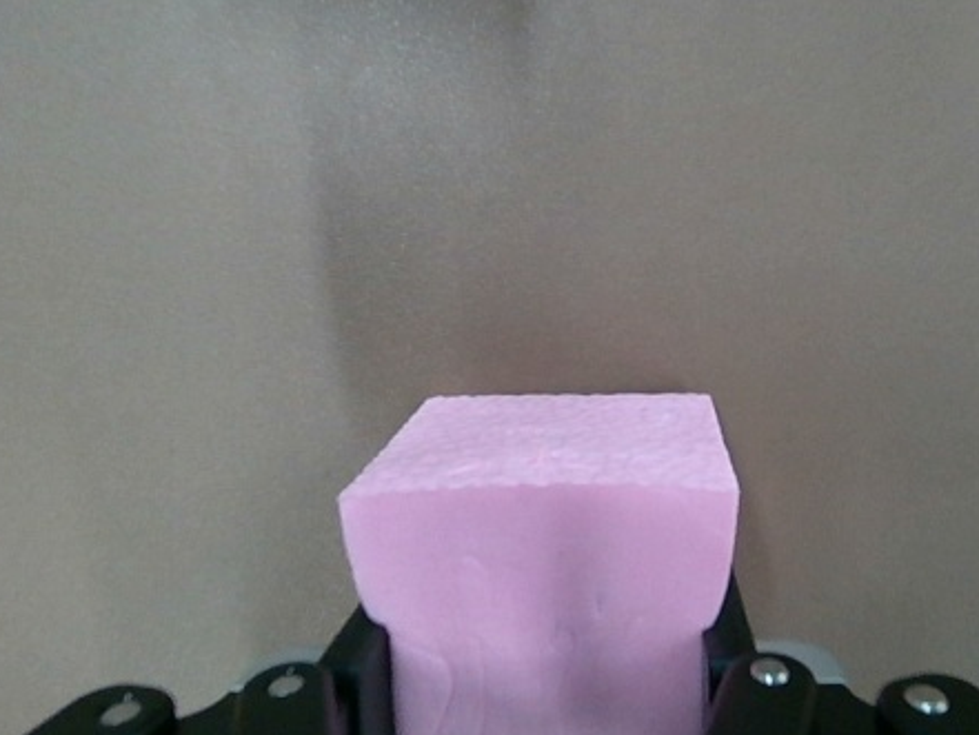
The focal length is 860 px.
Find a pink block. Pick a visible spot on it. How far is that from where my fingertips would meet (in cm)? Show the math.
Where the fingertips would meet: pixel (557, 596), depth ≈ 16.4 cm
Pink block: pixel (542, 536), depth ≈ 12.1 cm
Forward = object depth - fingertip depth = 12.1 - 16.4 = -4.3 cm
Right of the fingertips ≈ 0.1 cm
Down from the fingertips ≈ -2.4 cm
Total distance = sqrt(forward^2 + right^2 + down^2) = sqrt((-4.3)^2 + 0.1^2 + (-2.4)^2) = 4.9 cm
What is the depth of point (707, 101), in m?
0.178
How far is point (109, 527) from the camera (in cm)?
18.5
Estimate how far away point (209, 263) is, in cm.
17.9
